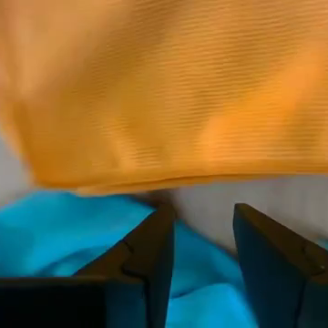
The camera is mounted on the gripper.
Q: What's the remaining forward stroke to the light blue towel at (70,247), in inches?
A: 2.1 inches
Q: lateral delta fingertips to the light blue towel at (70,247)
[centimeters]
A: left 7.7 centimeters
